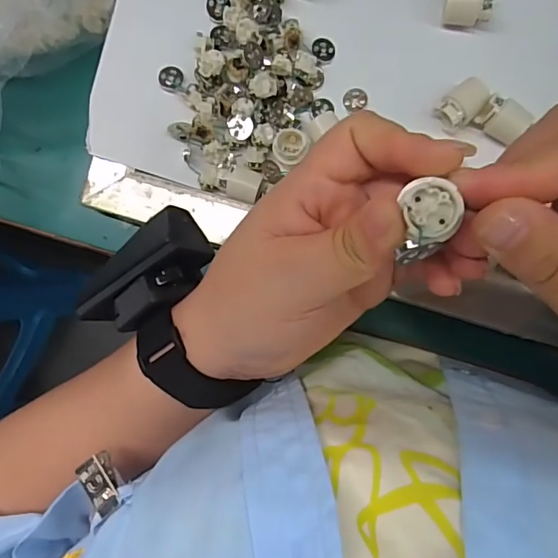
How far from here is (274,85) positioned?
283 mm

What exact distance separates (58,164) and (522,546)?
0.341 metres

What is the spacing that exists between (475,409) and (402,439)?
0.046 m

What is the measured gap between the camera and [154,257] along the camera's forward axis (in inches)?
8.22

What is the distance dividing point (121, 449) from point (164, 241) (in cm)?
10.9

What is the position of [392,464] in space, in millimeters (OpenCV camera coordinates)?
(41, 68, 170)

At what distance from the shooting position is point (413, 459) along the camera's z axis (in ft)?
0.570

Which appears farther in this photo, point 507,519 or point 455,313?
point 455,313

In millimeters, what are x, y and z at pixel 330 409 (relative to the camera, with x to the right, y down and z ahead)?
(22, 55, 197)

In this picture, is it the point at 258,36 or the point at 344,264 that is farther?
the point at 258,36

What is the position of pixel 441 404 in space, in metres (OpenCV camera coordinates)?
(0.074, 0.057, 0.212)

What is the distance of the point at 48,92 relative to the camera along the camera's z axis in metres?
0.314

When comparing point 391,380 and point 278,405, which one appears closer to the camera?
point 278,405

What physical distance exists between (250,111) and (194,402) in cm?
17.7

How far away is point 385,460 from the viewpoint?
171 millimetres

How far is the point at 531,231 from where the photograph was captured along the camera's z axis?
5.49 inches

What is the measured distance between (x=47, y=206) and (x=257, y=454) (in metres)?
0.253

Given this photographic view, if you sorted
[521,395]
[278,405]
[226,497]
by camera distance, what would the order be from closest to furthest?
[226,497], [278,405], [521,395]

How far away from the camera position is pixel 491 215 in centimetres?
14.0

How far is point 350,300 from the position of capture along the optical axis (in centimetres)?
20.8

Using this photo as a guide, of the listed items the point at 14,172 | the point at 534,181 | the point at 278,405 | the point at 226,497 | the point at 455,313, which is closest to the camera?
the point at 534,181

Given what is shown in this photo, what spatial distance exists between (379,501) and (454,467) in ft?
0.109

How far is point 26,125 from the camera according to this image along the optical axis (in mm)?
312
